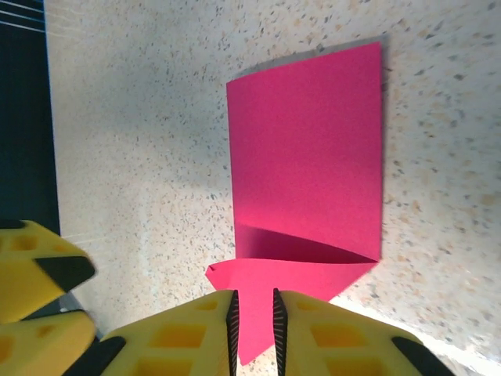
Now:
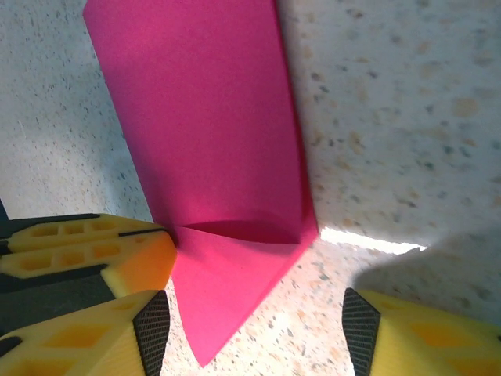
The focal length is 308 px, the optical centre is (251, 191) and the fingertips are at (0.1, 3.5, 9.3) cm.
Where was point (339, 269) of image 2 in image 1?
[387, 290]
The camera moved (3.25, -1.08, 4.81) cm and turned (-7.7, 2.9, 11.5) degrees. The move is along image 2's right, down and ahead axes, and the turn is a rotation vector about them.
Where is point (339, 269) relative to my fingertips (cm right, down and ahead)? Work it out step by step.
Same point in image 1: (387, 290)
Lens distortion: small
Corrected for the turn = (387, 290) rotated by (7.7, -2.9, -11.5) degrees = (378, 219)
Disparity in y = 219 - 269 = -50 px
Pixels from centre = 219 - 191 = 28 px
Depth = (focal length * move down - pixels from centre * move ahead) / disparity = (308 * (-1.08) - 28 * 4.81) / (-50) = (-332.64 - 134.68) / (-50) = -467.32 / (-50) = 9.3 cm
Right of the camera = (x - centre x) * depth / focal length = (339 - 251) * 9.3 / 308 = 2.7 cm
Down from the camera = (y - centre y) * depth / focal length = (269 - 191) * 9.3 / 308 = 2.4 cm
Offset = (right, down, depth) - fingertips = (2.7, 2.4, 9.3) - (0.1, 3.5, 9.3) = (2.6, -1.1, 0.0) cm
Between the fingers? maybe
